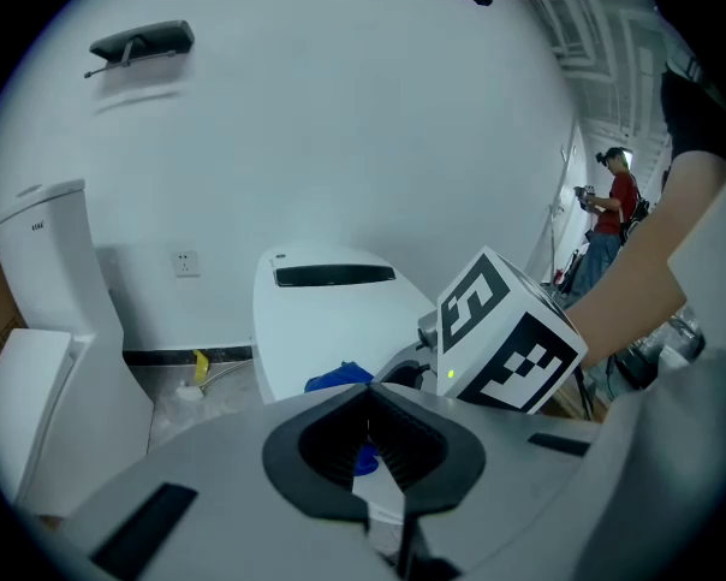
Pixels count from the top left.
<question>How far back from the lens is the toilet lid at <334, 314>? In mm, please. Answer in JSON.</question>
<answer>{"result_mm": 322}</answer>
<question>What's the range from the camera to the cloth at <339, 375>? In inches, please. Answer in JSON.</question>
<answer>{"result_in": 7.9}</answer>
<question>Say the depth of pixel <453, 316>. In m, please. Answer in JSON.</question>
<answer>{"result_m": 0.103}</answer>
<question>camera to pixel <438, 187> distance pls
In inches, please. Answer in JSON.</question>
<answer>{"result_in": 25.4}</answer>
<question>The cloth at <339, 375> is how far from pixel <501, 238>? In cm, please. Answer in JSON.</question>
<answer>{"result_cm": 138.8}</answer>
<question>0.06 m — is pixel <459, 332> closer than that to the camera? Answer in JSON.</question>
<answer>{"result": false}</answer>
